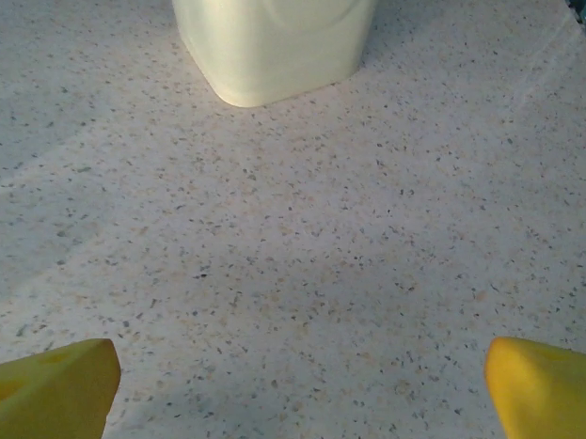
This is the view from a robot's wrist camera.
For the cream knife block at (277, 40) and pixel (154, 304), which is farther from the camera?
cream knife block at (277, 40)
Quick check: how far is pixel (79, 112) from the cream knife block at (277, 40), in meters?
0.140
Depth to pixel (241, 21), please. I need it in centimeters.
20.3
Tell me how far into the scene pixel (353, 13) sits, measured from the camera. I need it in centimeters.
23.1
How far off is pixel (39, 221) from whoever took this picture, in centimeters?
20.3
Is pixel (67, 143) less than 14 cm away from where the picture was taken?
no
